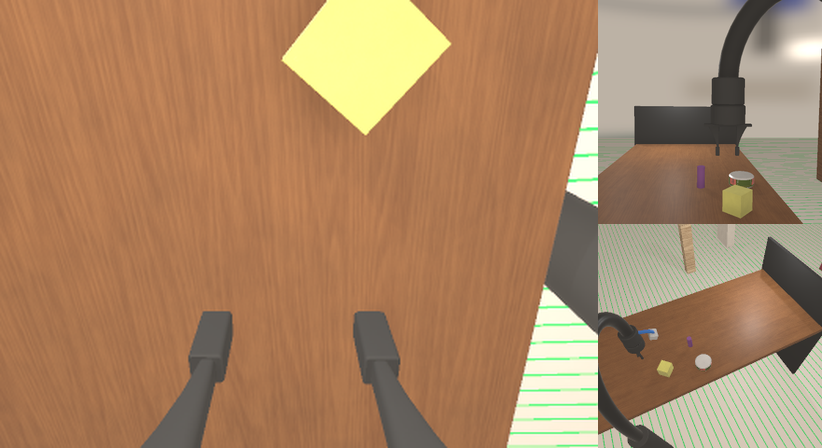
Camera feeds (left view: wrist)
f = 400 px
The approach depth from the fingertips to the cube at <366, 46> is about 11 centimeters.
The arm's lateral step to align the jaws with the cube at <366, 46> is 3 centimeters right.
